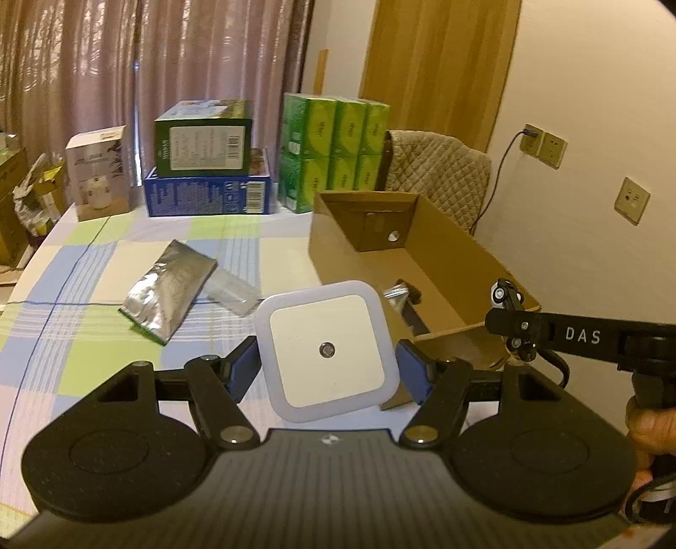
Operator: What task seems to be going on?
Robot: The gripper seems to be holding a white rounded-square object above the table, perhaps to move it.
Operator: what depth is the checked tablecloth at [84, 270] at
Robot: 445 mm
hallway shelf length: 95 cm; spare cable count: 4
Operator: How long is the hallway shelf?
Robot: The hallway shelf is 95 cm long.
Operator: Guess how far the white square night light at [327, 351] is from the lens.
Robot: 142 mm
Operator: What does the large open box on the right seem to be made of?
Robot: It seems to be made of brown cardboard.
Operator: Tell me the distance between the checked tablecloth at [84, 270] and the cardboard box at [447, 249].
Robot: 654 mm
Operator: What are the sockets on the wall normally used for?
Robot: They are normally used for plugging in electrical devices.
